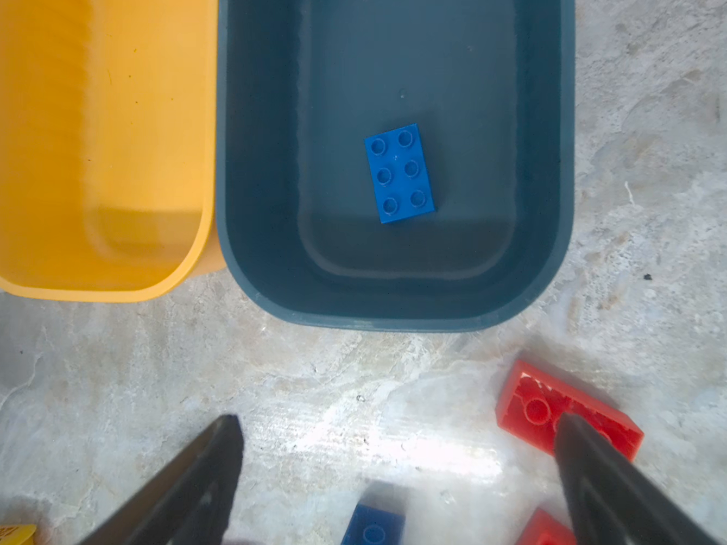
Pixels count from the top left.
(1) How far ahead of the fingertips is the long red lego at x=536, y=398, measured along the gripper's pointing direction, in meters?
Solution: 0.070 meters
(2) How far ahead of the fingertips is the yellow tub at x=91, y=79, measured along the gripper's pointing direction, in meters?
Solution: 0.226 meters
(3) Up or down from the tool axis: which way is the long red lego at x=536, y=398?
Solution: down
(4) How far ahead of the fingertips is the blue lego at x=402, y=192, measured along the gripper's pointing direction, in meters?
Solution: 0.131 meters
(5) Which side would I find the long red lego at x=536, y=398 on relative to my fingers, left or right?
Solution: right
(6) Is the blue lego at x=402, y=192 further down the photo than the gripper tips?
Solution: no
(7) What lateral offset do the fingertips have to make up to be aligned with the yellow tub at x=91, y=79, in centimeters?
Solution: left 22.3 centimeters
